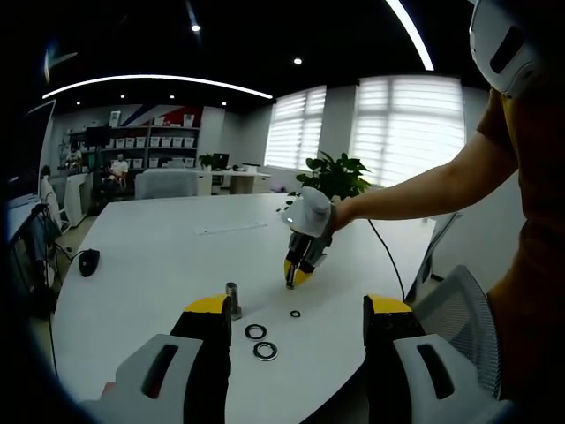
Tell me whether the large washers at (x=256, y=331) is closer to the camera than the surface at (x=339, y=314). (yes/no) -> yes
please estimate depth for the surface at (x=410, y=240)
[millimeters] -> 836 millimeters
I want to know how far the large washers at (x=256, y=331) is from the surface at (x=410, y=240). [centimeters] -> 89.5 centimeters
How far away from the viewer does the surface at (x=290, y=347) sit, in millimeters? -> 236 millimeters
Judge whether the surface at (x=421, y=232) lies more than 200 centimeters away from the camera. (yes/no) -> no
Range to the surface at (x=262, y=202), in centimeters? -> 117.0 centimeters
